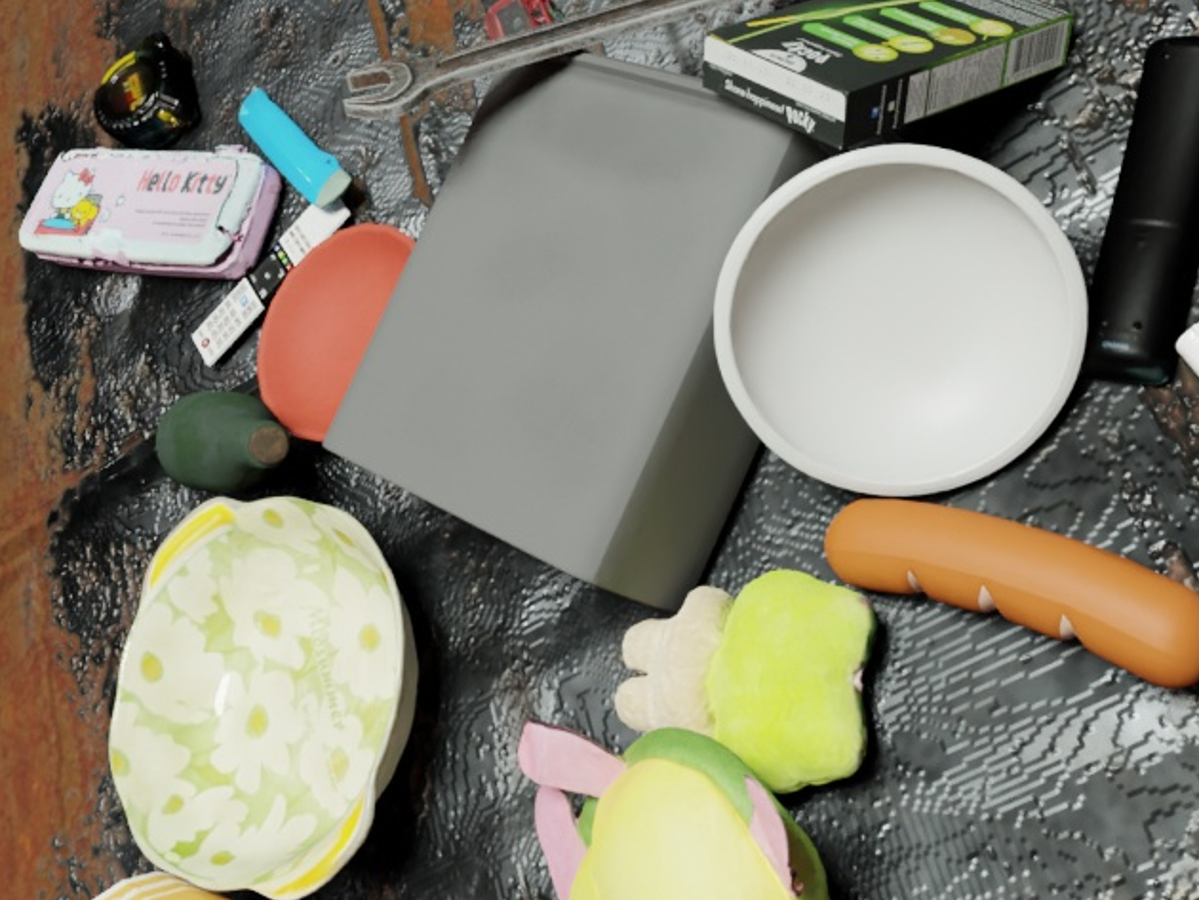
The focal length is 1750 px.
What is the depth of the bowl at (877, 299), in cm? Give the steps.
Edges: (713, 320), (1088, 320)
Real span: about 15.6 cm
Apparent span = 1088 - 713 = 375 px
Depth = focal length * real span / apparent span = 1750 * 15.6 / 375 = 72.8 cm
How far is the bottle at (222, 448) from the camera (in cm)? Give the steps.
Edges: (154, 440), (290, 440)
Real span: about 7.0 cm
Apparent span = 290 - 154 = 136 px
Depth = focal length * real span / apparent span = 1750 * 7.0 / 136 = 90.1 cm
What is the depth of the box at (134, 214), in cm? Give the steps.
Edges: (31, 202), (274, 215)
Real span: about 15.0 cm
Apparent span = sqrt((274 - 31)^2 + (215 - 202)^2) = 243 px
Depth = focal length * real span / apparent span = 1750 * 15.0 / 243 = 108.0 cm
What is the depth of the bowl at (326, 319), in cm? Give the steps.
Edges: (387, 225), (291, 435)
Real span: about 12.4 cm
Apparent span = sqrt((387 - 291)^2 + (435 - 225)^2) = 231 px
Depth = focal length * real span / apparent span = 1750 * 12.4 / 231 = 93.9 cm
